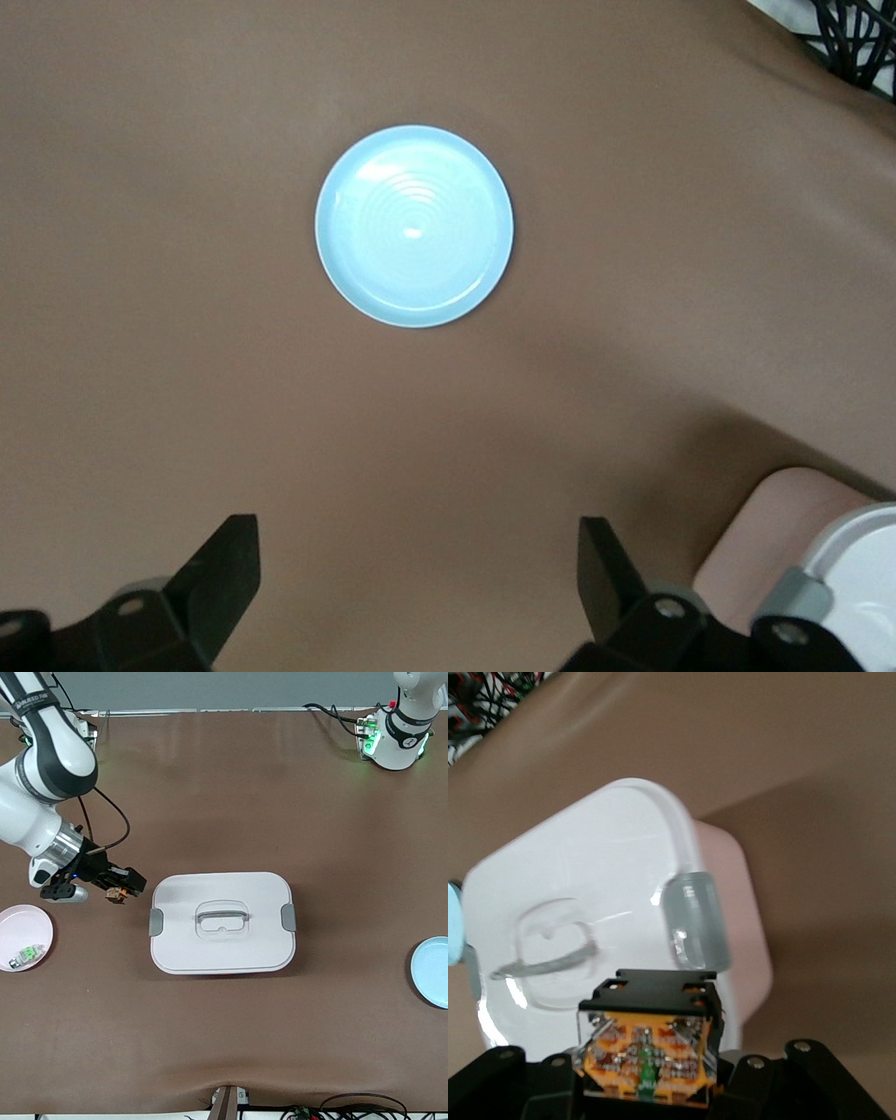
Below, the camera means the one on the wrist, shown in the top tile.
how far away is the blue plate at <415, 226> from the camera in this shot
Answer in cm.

51.7 cm, roughly.

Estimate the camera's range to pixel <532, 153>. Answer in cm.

It's about 50.8 cm away.

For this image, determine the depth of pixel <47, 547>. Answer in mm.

Close to 599 mm.

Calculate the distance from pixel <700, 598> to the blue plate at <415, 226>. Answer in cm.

The distance is about 46.0 cm.

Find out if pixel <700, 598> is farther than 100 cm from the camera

No.

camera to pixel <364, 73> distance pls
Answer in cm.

I'd estimate 50.1 cm.

